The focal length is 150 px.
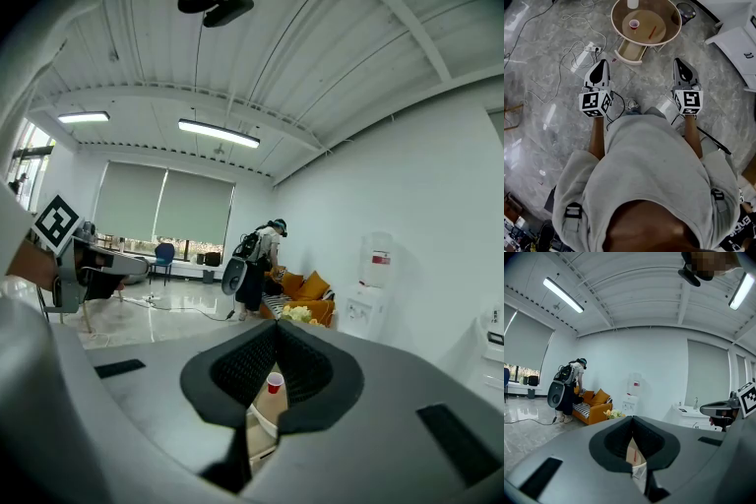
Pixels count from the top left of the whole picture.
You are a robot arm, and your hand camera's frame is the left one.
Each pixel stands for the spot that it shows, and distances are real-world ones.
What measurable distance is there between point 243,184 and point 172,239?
221.1 centimetres

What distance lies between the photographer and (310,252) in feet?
7.04

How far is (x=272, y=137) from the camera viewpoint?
211.3cm

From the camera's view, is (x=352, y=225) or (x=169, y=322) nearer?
(x=352, y=225)

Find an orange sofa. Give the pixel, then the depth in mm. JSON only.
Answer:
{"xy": [305, 290], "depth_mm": 1845}

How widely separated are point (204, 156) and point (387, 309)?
165.90 inches

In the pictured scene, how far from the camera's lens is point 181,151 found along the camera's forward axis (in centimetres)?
298.0

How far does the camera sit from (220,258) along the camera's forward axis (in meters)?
3.73

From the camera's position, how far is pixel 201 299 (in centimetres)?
254.0

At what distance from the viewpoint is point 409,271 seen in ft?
2.68

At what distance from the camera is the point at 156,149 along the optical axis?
9.504ft

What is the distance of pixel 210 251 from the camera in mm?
3777

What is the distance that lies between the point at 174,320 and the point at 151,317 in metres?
0.29

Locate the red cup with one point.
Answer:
[274, 383]

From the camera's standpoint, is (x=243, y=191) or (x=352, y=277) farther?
(x=243, y=191)

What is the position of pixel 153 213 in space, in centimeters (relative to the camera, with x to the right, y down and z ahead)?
(-240.6, -90.3, 331.4)

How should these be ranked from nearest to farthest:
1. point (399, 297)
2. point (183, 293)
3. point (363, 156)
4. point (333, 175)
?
point (399, 297), point (363, 156), point (333, 175), point (183, 293)

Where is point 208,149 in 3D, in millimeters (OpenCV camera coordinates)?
(-984, -2160, 2839)

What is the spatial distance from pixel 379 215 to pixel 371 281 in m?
0.69
